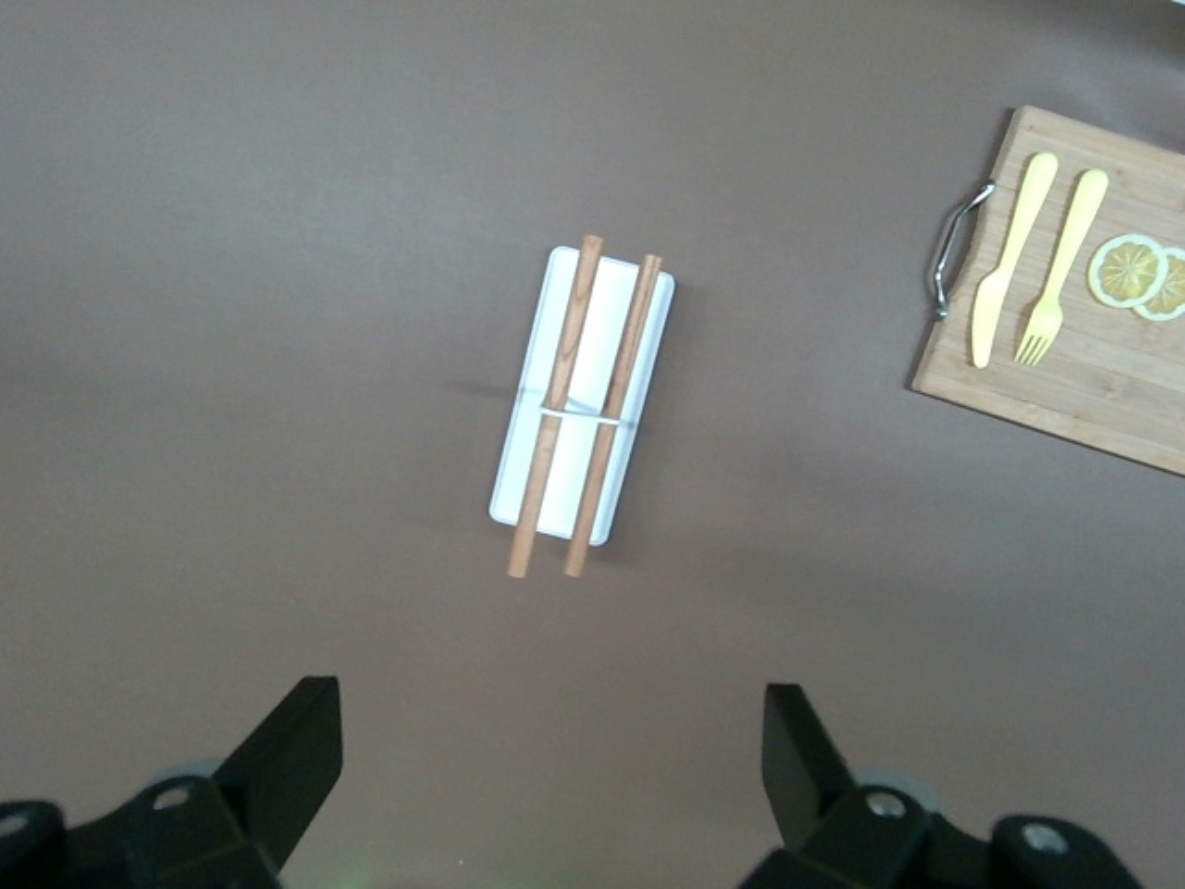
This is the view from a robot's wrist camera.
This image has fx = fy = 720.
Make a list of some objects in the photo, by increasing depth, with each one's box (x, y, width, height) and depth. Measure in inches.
1. wooden stick: [565, 254, 96, 324]; 19.7 in
2. yellow knife: [972, 152, 87, 217]; 22.5 in
3. white rectangular tray: [489, 246, 185, 300]; 22.9 in
4. lemon slice: [1087, 233, 81, 74]; 23.0 in
5. yellow fork: [1015, 169, 94, 198]; 23.1 in
6. wooden cutting board: [913, 107, 272, 367]; 23.7 in

